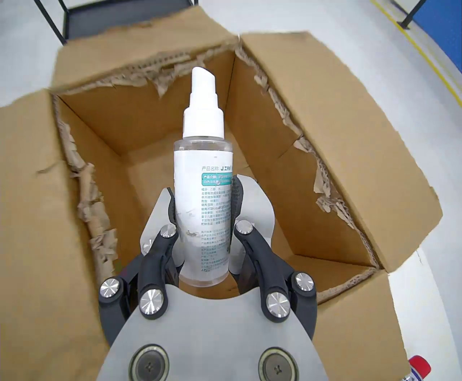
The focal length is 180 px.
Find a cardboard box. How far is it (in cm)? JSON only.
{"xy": [305, 128], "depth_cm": 17.8}
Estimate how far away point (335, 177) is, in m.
0.164
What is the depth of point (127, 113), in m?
0.242
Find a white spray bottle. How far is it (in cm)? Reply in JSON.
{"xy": [203, 158], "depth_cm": 10.1}
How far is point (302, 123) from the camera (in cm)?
17.9
